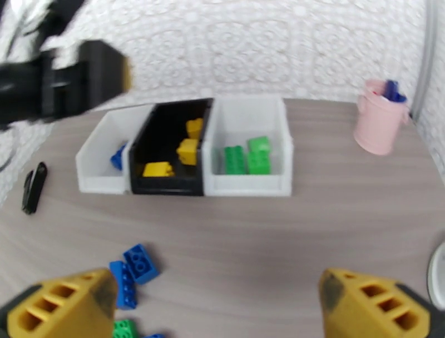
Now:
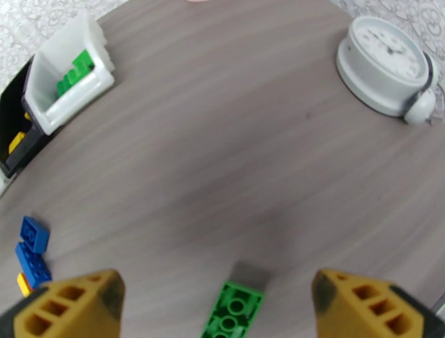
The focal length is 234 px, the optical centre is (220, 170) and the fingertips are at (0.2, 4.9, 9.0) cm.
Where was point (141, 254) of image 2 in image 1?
out of view
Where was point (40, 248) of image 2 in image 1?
[142, 281]
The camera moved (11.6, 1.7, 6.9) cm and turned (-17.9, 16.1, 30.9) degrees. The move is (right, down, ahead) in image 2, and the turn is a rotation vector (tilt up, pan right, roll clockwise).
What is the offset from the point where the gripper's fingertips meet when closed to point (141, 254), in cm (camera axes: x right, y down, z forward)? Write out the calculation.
Same point in image 1: out of view, so can't triangulate
Depth by eye ≈ 19.3 cm
Right of the camera ≈ -7.2 cm
Down from the camera ≈ 7.7 cm
From the fingertips = (right, down, depth) - fingertips = (-7.2, 7.7, 19.3) - (0.2, 4.9, 9.0) = (-7.4, 2.8, 10.3) cm
Between the fingers? no
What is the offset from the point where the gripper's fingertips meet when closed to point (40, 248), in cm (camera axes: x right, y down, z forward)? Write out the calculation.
Same point in image 1: (142, 281)
Lens distortion: too large to triangulate
Depth by eye ≈ 20.5 cm
Right of the camera ≈ -22.4 cm
Down from the camera ≈ 9.7 cm
From the fingertips = (right, down, depth) - fingertips = (-22.4, 9.7, 20.5) - (0.2, 4.9, 9.0) = (-22.6, 4.8, 11.5) cm
Between the fingers? no
